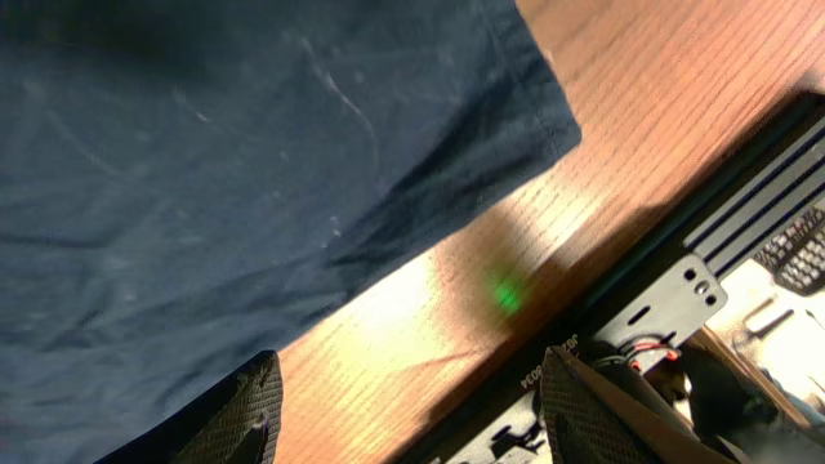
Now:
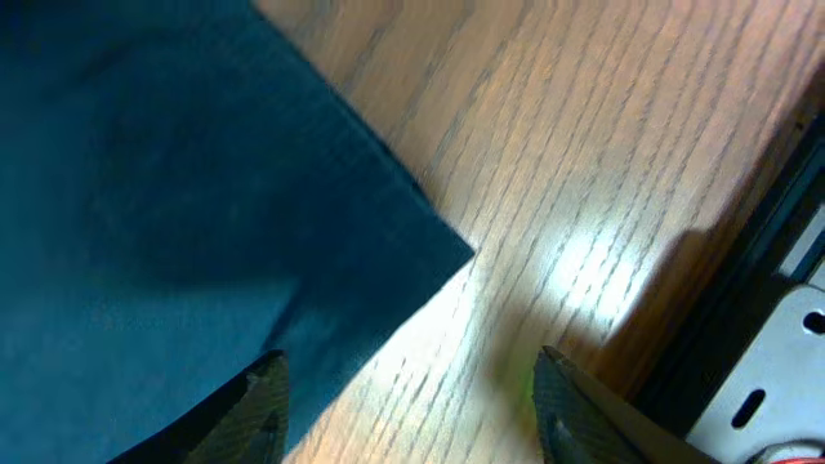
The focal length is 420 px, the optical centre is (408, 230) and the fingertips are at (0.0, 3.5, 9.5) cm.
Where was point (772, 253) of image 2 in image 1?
[683, 229]
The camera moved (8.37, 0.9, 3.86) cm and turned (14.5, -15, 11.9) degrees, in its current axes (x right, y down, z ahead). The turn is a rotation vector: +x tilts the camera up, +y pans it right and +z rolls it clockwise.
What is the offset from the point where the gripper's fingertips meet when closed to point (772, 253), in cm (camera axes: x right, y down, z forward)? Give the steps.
In image 1: (683, 229)
Lens distortion: small
Without the rotation = (683, 229) rotated by (-14.5, 15, -11.9) degrees = (888, 264)
Shift in x = 888 - 772 = 116 px
Pixels from centre = 888 - 408 = 480 px
Depth = (focal length * move right - pixels from centre * move ahead) / shift = (420 * 8.37 - 480 * 3.86) / 116 = (3515.4 - 1852.8) / 116 = 1662.6 / 116 = 14.3 cm
Right of the camera: about 12.6 cm
Down from the camera: about 0.8 cm
Offset = (right, down, depth) - fingertips = (12.6, 0.8, 14.3) - (0.0, 3.5, 9.5) = (12.6, -2.7, 4.8) cm
Would the fingertips close on that exact spot? no
